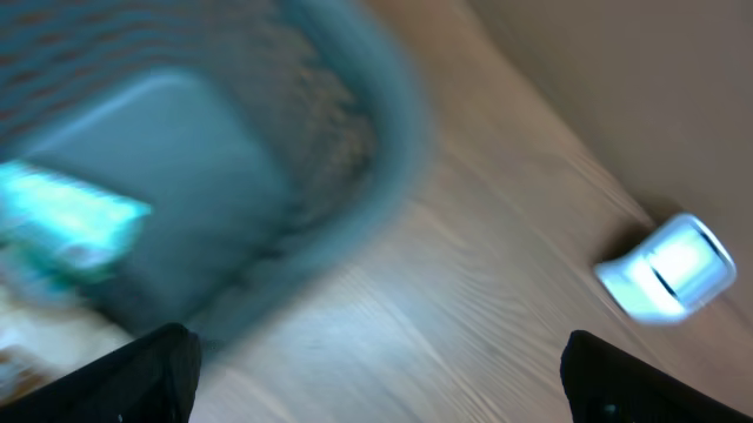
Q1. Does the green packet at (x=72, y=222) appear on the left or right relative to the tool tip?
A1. left

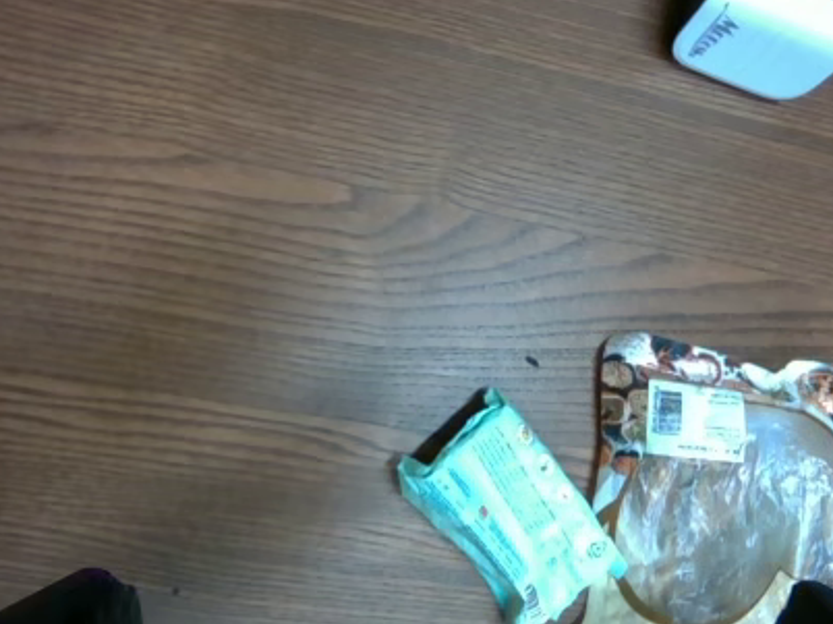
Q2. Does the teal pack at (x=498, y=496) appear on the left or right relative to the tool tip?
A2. right

